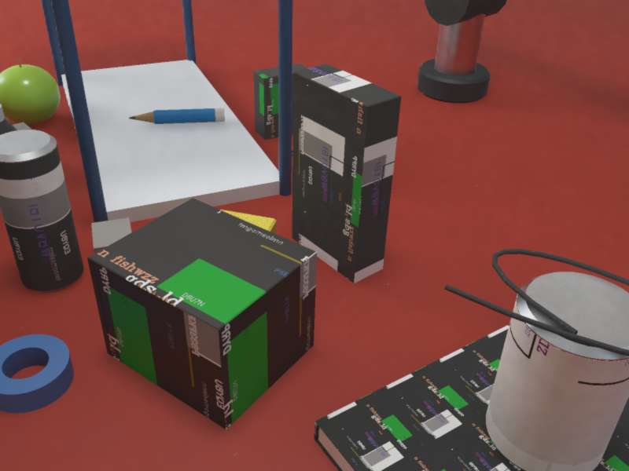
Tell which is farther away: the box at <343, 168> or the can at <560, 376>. The box, it's more distant.
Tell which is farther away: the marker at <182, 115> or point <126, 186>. The marker at <182, 115>, it's more distant.
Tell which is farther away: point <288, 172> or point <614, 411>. Point <288, 172>, it's more distant.
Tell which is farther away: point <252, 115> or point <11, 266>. Point <252, 115>, it's more distant.
